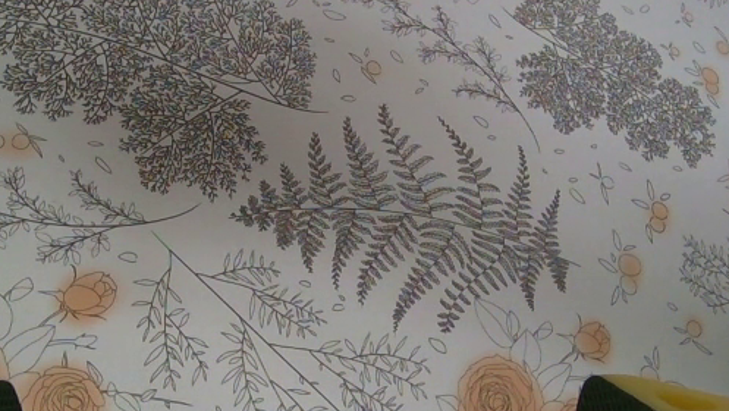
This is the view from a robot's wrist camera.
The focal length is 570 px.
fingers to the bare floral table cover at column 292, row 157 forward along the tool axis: 0.163m
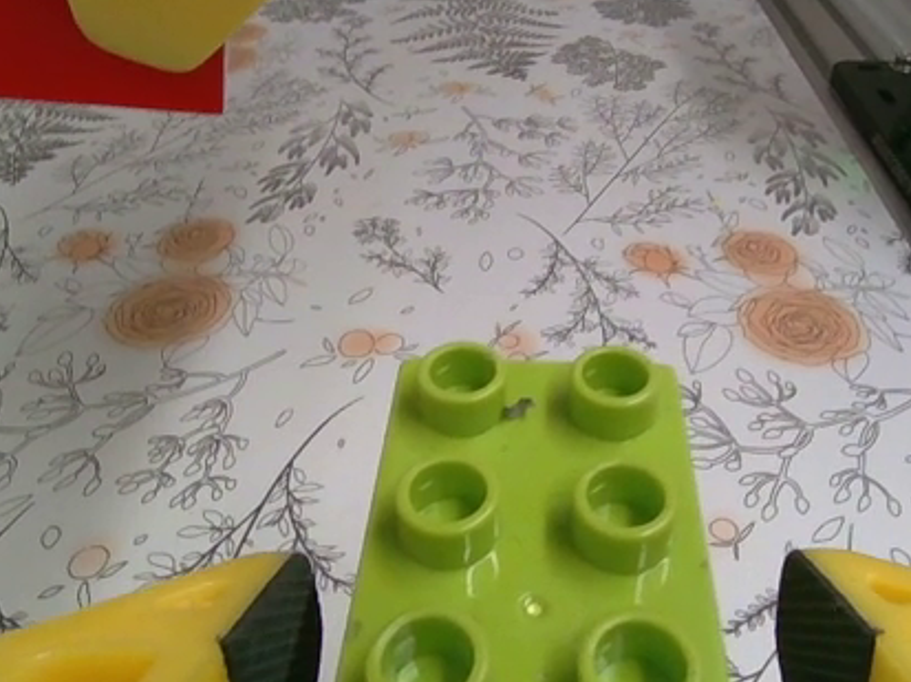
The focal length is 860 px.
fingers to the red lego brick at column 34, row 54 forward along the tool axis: 0.048m
